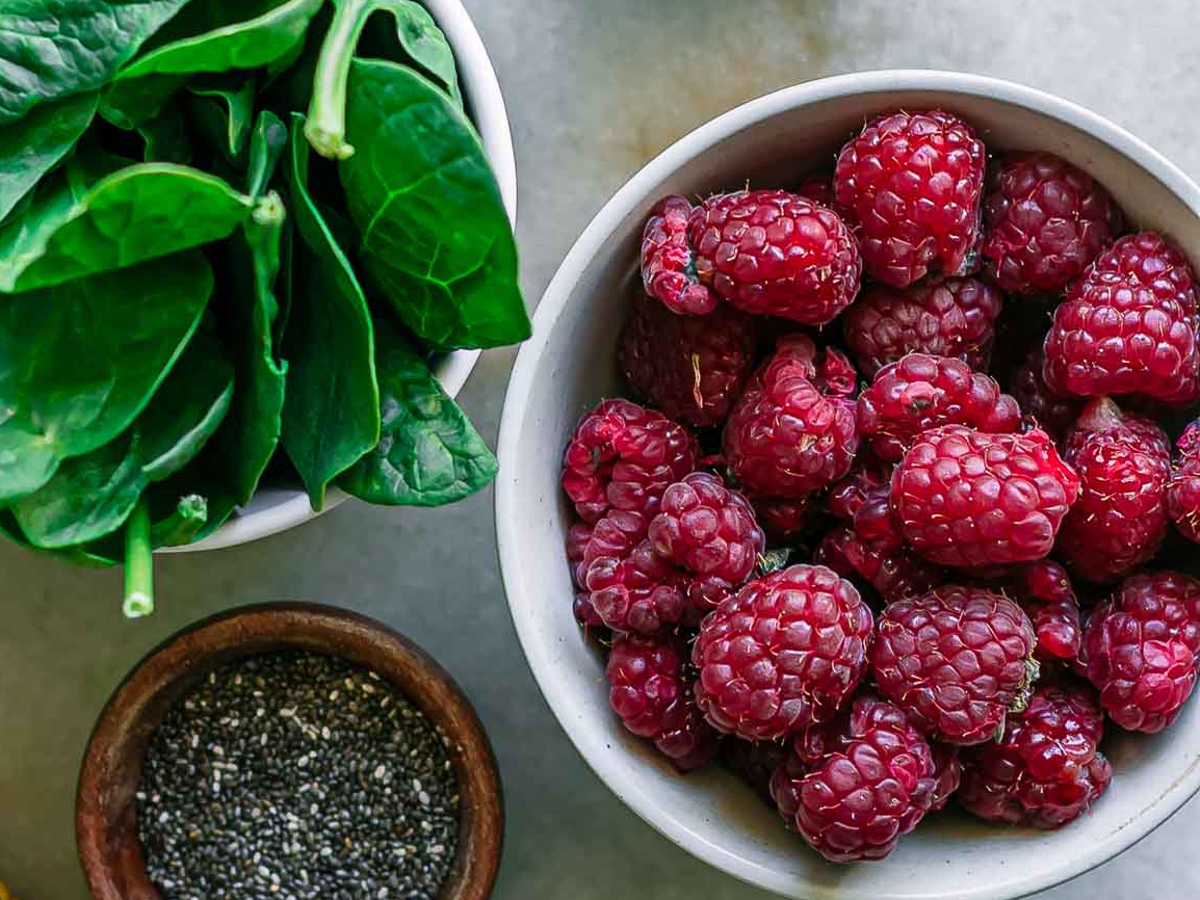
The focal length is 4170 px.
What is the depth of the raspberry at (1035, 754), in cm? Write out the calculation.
Edges: (961, 773), (1112, 773)
Physical span: about 2.0 cm
Span in the image = 1112 - 961 = 151 px
Distance from the camera = focal length * physical span / span in the image = 4170 * 2.0 / 151 = 55.2 cm
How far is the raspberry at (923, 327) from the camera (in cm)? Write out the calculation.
Edges: (843, 331), (999, 318)
Physical span: about 2.1 cm
Span in the image = sqrt((999 - 843)^2 + (331 - 318)^2) = 157 px
Distance from the camera = focal length * physical span / span in the image = 4170 * 2.1 / 157 = 55.8 cm
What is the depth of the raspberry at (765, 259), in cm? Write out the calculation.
Edges: (693, 258), (861, 259)
Physical span: about 2.3 cm
Span in the image = sqrt((861 - 693)^2 + (259 - 258)^2) = 168 px
Distance from the camera = focal length * physical span / span in the image = 4170 * 2.3 / 168 = 57.1 cm
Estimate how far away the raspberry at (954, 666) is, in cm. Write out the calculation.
Edges: (871, 665), (1038, 665)
Physical span: about 2.2 cm
Span in the image = 1038 - 871 = 167 px
Distance from the camera = focal length * physical span / span in the image = 4170 * 2.2 / 167 = 54.9 cm
